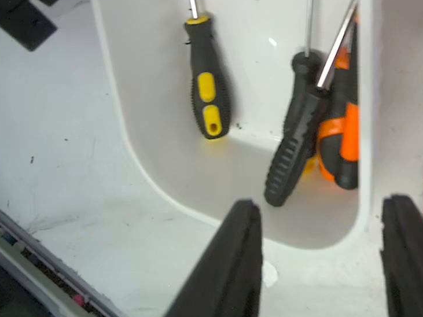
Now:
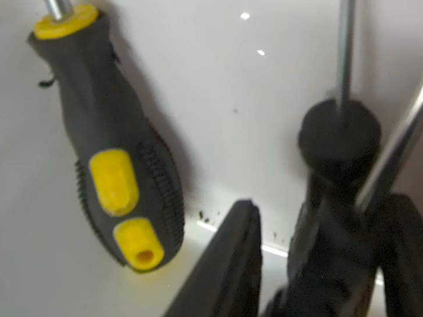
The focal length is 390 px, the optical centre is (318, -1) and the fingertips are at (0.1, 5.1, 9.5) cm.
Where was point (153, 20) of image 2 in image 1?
[227, 21]
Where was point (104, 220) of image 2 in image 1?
[200, 105]
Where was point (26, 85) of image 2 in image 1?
[174, 48]
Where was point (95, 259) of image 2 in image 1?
[191, 131]
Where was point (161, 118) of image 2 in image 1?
[225, 69]
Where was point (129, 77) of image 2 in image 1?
[215, 47]
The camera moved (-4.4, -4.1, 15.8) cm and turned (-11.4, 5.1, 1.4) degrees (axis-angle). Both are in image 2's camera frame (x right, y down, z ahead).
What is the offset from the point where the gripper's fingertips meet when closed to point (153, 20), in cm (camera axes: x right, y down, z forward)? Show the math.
In image 1: (227, 21)
Lens distortion: small
Corrected for the turn = (227, 21) rotated by (11.4, -5.1, -1.4) degrees = (188, -55)
Shift in y = -55 - 20 = -75 px
Pixels from centre = -55 - (-1) = -54 px
Depth = (focal length · move down - pixels from centre · move ahead) / shift = (390 · (-4.1) - (-54) · 15.8) / (-75) = (-1599 - (-853.2)) / (-75) = -745.8 / (-75) = 9.9 cm
Right of the camera = (x - centre x) · depth / focal length = (153 - 318) · 9.9 / 390 = -4.2 cm
Down from the camera = (y - centre y) · depth / focal length = (20 - (-1)) · 9.9 / 390 = 0.5 cm
Offset = (right, down, depth) - fingertips = (-4.2, 0.5, 9.9) - (0.1, 5.1, 9.5) = (-4.3, -4.6, 0.4) cm
Between the fingers? no
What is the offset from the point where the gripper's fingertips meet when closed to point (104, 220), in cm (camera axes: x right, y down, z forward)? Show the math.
In image 1: (200, 105)
Lens distortion: small
Corrected for the turn = (200, 105) rotated by (11.4, -5.1, -1.4) degrees = (167, 30)
Shift in y = 30 - 220 = -190 px
Pixels from centre = 30 - (-1) = 31 px
Depth = (focal length · move down - pixels from centre · move ahead) / shift = (390 · (-4.1) - 31 · 15.8) / (-190) = (-1599 - 489.8) / (-190) = -2088.8 / (-190) = 11.0 cm
Right of the camera ≈ -6.1 cm
Down from the camera ≈ 5.8 cm
Offset = (right, down, depth) - fingertips = (-6.1, 5.8, 11.0) - (0.1, 5.1, 9.5) = (-6.2, 0.7, 1.5) cm
Between the fingers? no
